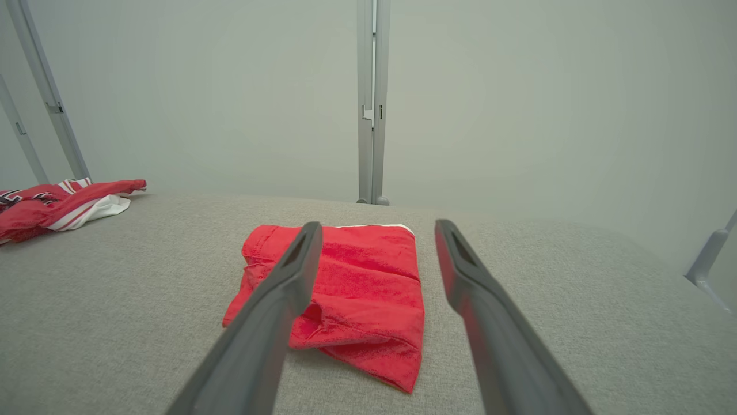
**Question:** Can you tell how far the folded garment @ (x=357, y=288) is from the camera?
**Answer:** 26.0 centimeters

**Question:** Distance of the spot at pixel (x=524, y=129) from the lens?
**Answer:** 70.7 centimeters

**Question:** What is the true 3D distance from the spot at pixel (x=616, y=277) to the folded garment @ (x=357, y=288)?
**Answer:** 32.6 centimeters

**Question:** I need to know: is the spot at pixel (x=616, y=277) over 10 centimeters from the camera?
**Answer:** Yes

